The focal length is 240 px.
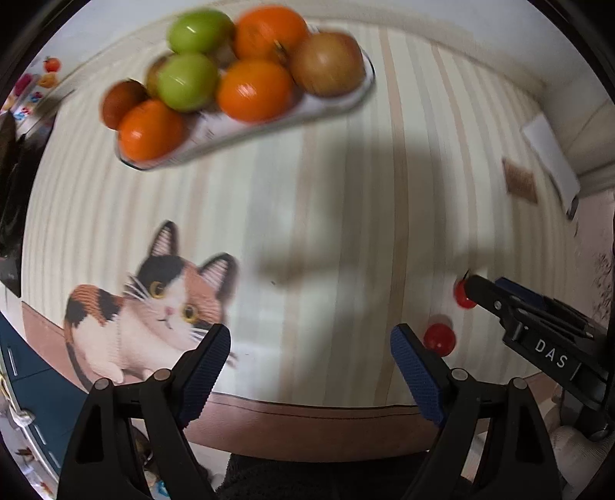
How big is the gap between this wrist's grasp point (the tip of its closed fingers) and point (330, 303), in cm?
5.7

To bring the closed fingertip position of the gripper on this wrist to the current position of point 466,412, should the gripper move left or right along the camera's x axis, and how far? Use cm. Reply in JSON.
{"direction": "right", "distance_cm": 4.9}

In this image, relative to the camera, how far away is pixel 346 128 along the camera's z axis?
191 millimetres

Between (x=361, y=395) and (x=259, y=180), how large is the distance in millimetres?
207

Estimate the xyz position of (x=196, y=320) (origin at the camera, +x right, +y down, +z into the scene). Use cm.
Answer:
(-9.7, 5.1, 18.3)

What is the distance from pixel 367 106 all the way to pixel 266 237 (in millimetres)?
163

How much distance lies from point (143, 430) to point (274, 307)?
0.244m

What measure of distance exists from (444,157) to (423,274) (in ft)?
0.395

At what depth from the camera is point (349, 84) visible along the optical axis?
0.150m

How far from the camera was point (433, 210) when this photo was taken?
0.188 meters

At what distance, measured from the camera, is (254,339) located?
0.600ft

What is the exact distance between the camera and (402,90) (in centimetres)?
19.4

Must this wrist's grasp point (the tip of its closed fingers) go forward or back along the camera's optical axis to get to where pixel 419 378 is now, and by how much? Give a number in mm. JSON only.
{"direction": "back", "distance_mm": 52}

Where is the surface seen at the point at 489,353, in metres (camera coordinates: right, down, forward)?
(0.193, 0.099, 0.183)

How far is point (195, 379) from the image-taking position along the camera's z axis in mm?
73

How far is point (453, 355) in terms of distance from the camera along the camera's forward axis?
0.183 m

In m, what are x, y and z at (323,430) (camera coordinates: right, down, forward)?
(0.013, 0.158, 0.178)

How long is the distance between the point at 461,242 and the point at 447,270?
0.032 meters

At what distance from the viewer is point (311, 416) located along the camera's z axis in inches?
7.02

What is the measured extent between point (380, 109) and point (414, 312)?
196mm

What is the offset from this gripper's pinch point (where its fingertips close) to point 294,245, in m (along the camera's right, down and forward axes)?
(-0.011, -0.046, 0.056)

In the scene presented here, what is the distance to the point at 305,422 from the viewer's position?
17.8 cm
